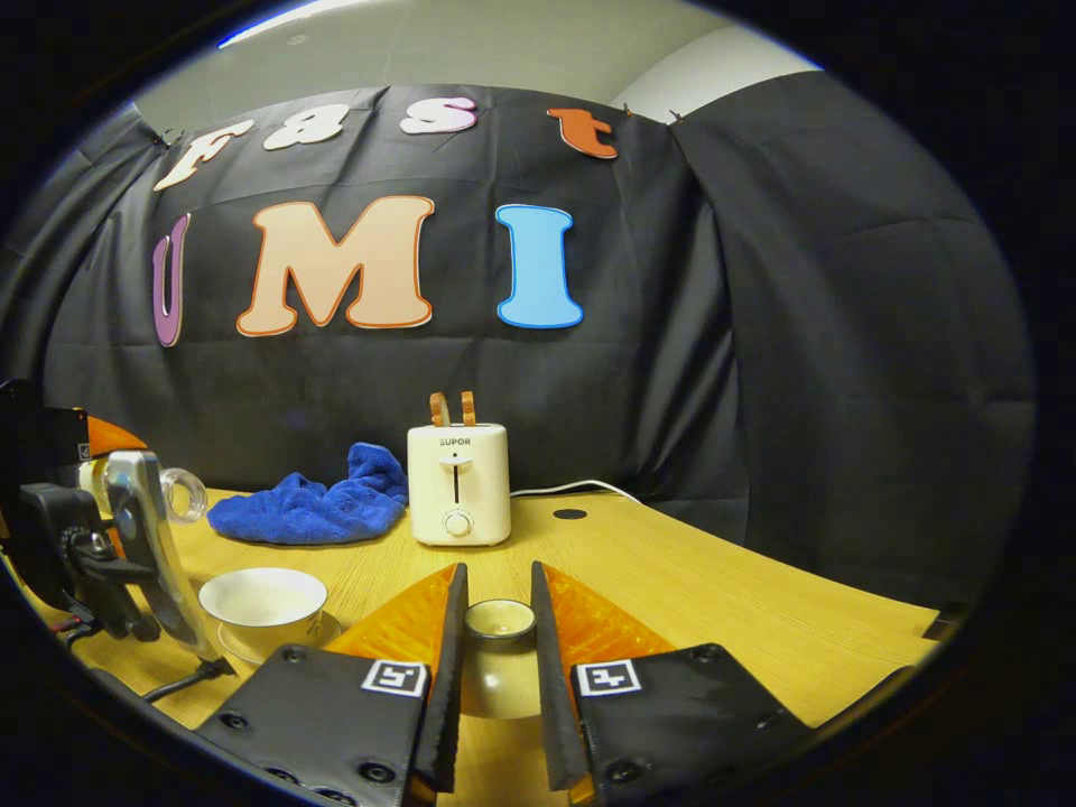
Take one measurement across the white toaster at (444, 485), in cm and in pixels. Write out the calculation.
Real span ≈ 12.9 cm
Endpoints: (409, 487), (508, 483)
Span in pixels = √((508 - 409)² + (487 - 483)²) = 99 px
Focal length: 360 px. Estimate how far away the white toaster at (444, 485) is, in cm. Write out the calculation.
Depth = focal length × real span / span in pixels = 360 × 12.9 / 99 = 46.9 cm
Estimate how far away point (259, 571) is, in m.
0.198
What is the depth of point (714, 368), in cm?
66.1
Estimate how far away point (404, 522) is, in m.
0.538
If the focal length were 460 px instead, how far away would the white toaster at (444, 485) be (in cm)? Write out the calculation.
Depth = focal length × real span / span in pixels = 460 × 12.9 / 99 = 59.9 cm
